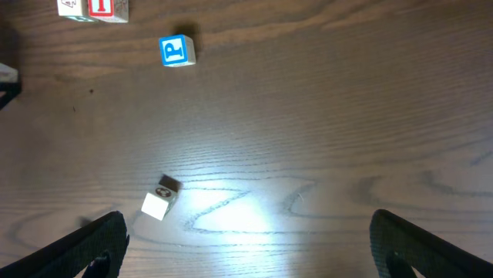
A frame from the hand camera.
How much jaw opening does the cube at (177, 49) require? -> 3.6 cm.
depth of the cube at (177, 49) -> 27.3 cm.
